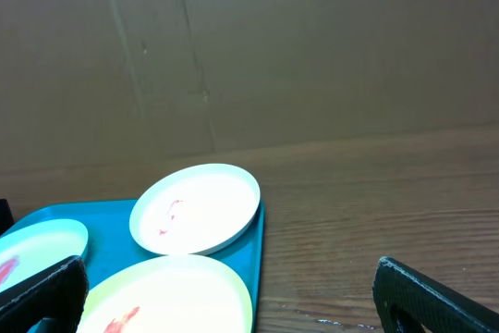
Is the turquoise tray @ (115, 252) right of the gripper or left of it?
left
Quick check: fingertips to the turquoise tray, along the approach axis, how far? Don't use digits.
twenty-four centimetres
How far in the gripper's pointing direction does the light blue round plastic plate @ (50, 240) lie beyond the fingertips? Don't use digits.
twenty-eight centimetres
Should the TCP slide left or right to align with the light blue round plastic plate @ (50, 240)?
left
